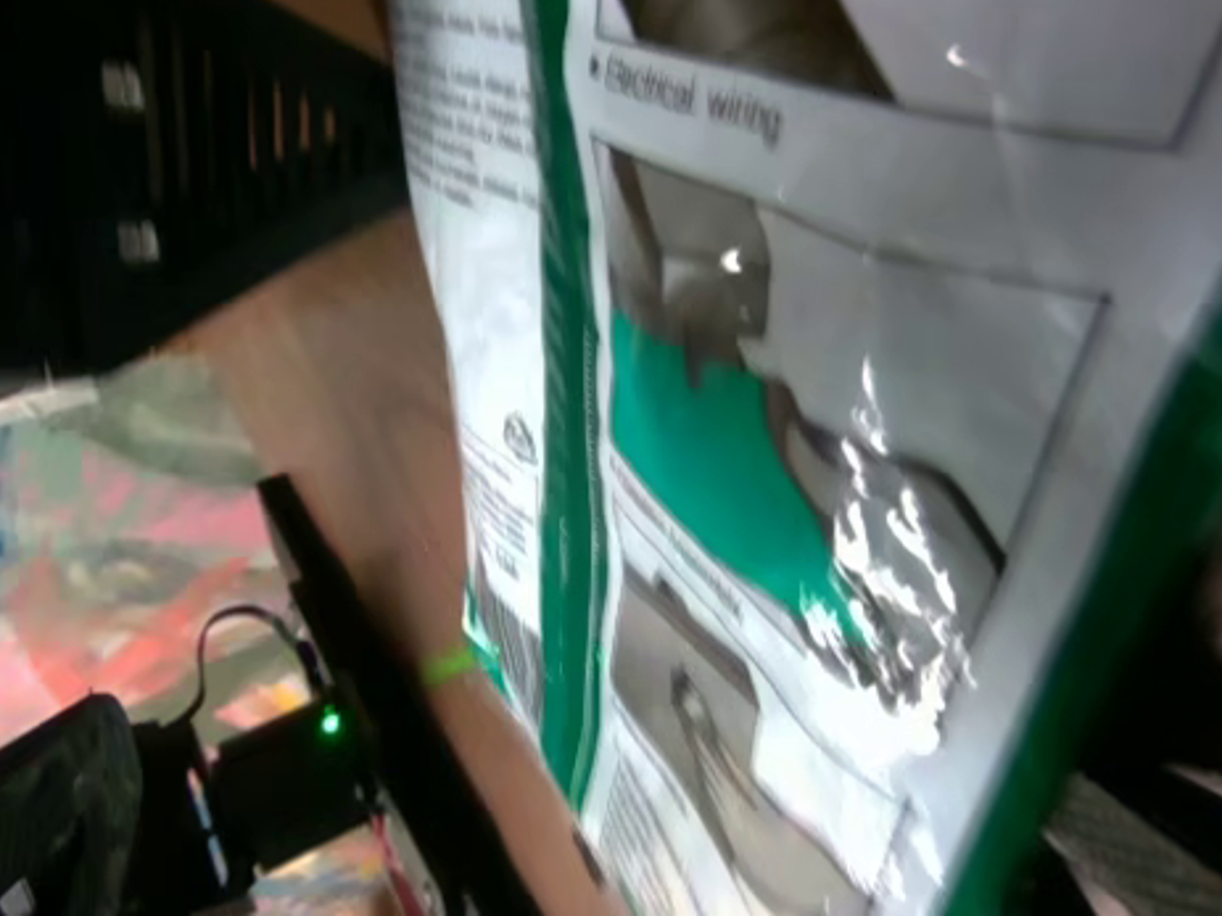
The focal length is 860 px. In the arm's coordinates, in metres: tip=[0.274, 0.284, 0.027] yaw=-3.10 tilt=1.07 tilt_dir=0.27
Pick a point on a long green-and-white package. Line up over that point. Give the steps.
Long green-and-white package: pixel (898, 244)
Spot straight below the gripper: (776, 623)
Gap right in the image: about 0.001 m
Gap up in the image: about 0.052 m
Image right, in the arm's axes = (cos(yaw), sin(yaw)) = (cos(-3.10), sin(-3.10)) = (-0.999, -0.042)
Image up, in the arm's axes = (-sin(yaw), cos(yaw)) = (0.042, -0.999)
Move = gap right * image right + gap up * image up = 0.001 * (-0.999, -0.042) + 0.052 * (0.042, -0.999) = (0.001, -0.052) m
Target = tip + move = (0.274, 0.284) + (0.001, -0.052) = (0.275, 0.232) m
Distance to move = sqrt(0.001^2 + (-0.052)^2) = 0.052 m
Lined up already (within 0.02 m)? 0.052 >= 0.02, so no
